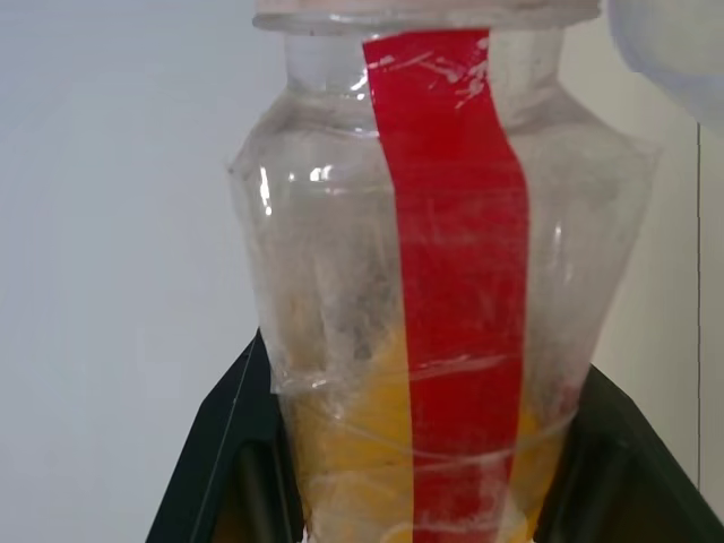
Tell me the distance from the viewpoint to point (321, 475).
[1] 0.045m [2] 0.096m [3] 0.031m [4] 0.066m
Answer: [4]
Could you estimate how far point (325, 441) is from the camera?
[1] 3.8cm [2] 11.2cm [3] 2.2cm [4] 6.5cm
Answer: [4]
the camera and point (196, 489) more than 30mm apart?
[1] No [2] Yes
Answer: [2]
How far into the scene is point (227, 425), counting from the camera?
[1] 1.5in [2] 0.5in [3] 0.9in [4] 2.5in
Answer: [4]
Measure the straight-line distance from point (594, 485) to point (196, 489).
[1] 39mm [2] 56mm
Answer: [2]
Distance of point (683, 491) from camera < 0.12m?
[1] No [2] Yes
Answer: [2]
